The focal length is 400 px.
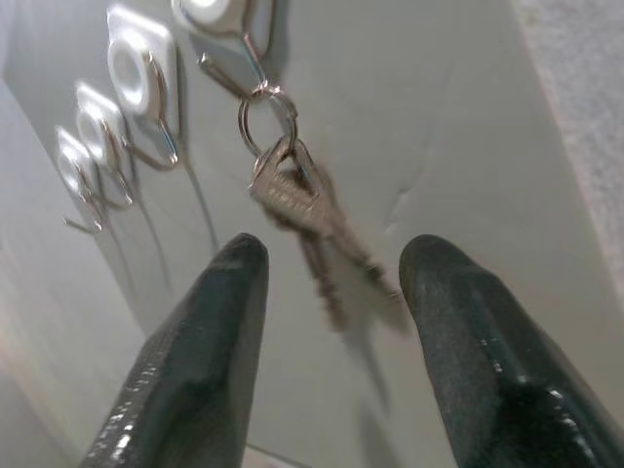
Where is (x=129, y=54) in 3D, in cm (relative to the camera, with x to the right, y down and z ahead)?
(-6.9, -6.6, 14.9)

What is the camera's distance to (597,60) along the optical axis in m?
0.067

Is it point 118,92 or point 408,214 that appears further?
point 118,92

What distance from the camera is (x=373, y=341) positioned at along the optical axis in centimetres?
12.7

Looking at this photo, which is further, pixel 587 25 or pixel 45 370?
pixel 45 370

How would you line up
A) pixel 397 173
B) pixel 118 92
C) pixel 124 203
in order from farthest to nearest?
1. pixel 124 203
2. pixel 118 92
3. pixel 397 173

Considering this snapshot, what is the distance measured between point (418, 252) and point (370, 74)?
44 mm

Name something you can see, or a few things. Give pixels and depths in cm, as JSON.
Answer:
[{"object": "keys", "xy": [303, 220], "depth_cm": 11.8}]

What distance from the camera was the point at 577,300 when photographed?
0.083 metres

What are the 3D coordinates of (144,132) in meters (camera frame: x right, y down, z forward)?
(-0.073, -0.043, 0.172)

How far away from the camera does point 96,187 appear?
23.5 cm

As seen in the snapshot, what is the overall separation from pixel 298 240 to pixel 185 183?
69 millimetres

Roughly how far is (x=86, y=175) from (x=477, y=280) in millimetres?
234

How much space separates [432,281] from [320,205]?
0.042 m

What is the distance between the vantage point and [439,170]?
93 millimetres

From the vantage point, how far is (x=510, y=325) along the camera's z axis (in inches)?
2.63

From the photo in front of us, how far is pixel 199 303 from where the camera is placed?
2.60 inches

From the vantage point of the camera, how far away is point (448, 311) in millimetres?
76
